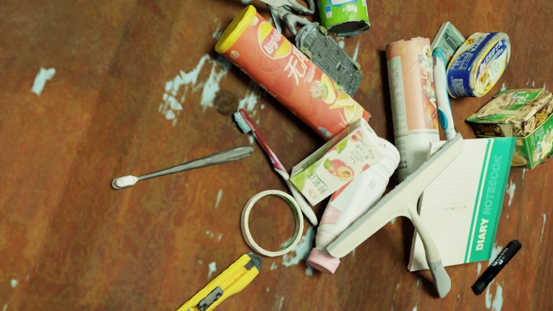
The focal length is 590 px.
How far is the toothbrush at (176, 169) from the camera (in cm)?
70.6
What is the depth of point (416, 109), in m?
0.850
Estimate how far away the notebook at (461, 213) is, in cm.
88.2
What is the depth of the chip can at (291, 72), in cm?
76.9
